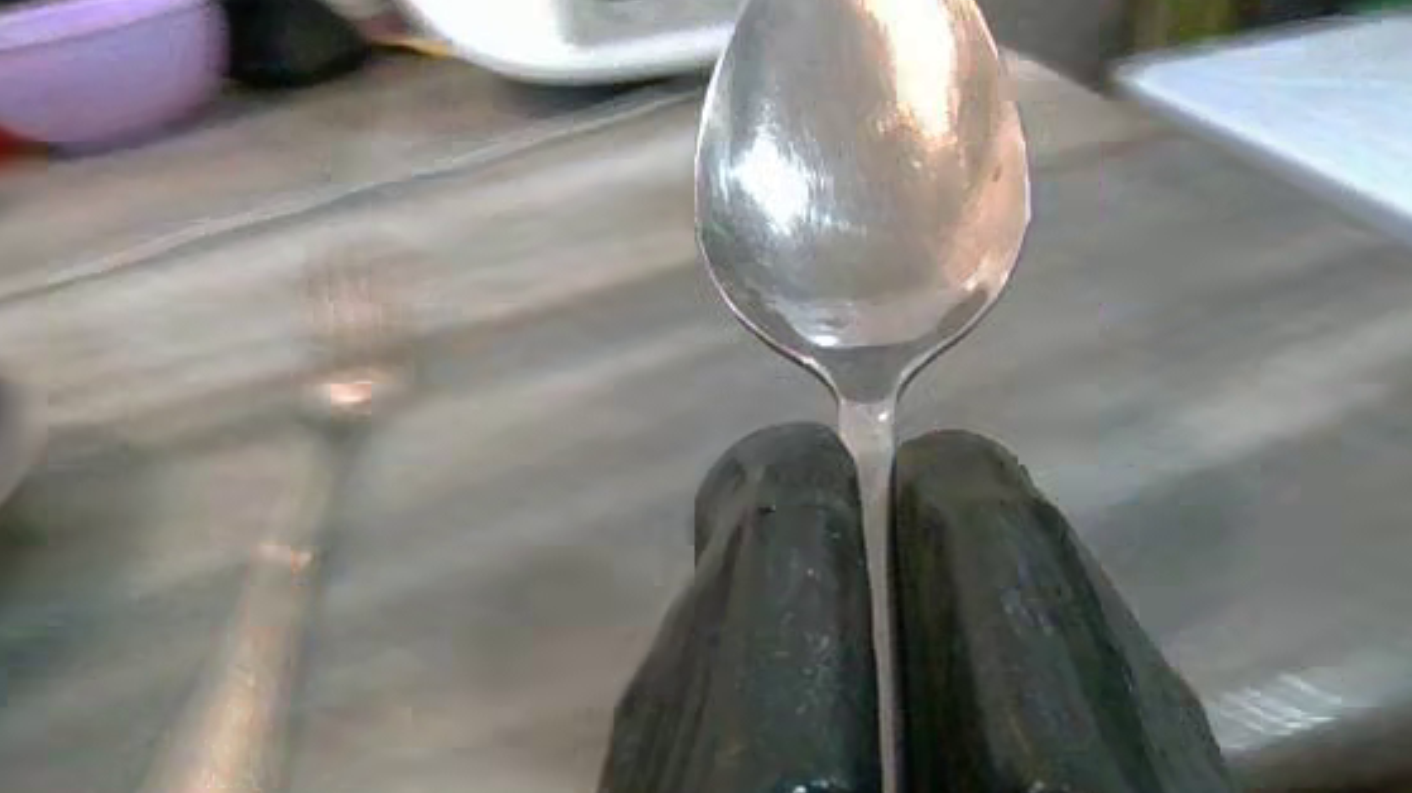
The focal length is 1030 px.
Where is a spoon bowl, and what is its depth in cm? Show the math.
Location: (860, 132)
Endpoints: (698, 152), (1024, 152)
Apparent span = 1024 - 698 = 326 px
Actual span ~ 4.1 cm
Depth = focal length * actual span / apparent span = 1030 * 4.1 / 326 = 13.0 cm
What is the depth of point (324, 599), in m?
0.215
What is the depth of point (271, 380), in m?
0.303
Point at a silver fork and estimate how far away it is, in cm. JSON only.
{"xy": [258, 630], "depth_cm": 20.9}
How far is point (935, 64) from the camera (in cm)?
12.8
